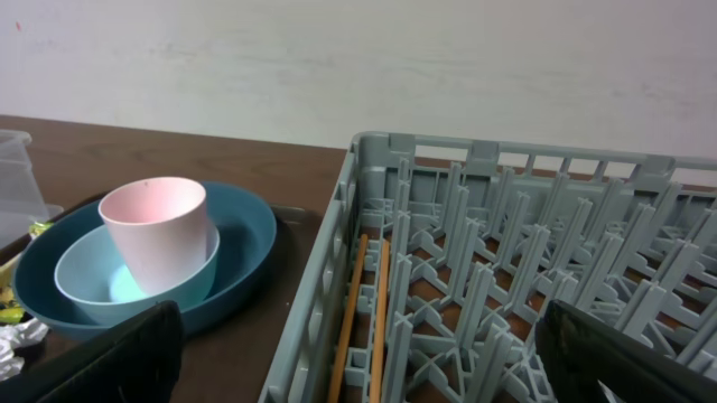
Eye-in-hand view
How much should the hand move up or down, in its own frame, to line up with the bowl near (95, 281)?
Down by 11.0 centimetres
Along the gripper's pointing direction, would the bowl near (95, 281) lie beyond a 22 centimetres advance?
No
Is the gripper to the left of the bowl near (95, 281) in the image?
No
